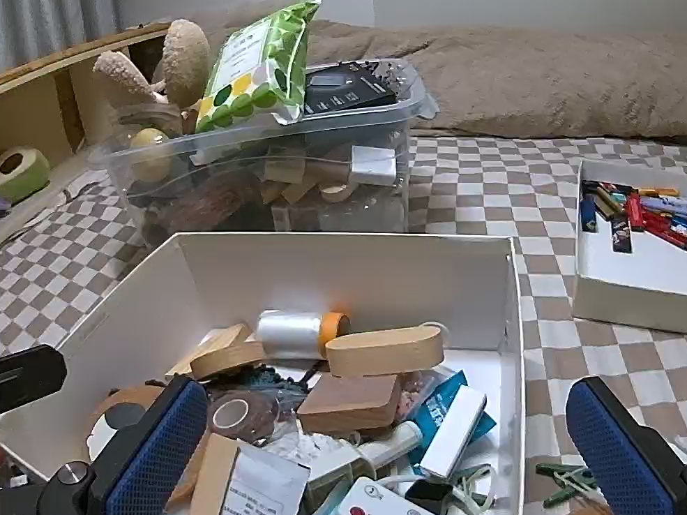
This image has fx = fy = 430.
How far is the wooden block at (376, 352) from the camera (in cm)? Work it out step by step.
Real size ≈ 8.7 cm
Edges: (327, 359), (442, 345)
Size in the image = sqrt((442 - 327)^2 + (359 - 345)^2) = 116 px
Depth = focal length * real size / size in the image = 430 * 8.7 / 116 = 32.2 cm
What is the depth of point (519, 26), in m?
0.981
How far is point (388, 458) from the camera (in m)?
0.259
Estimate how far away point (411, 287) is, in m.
0.350
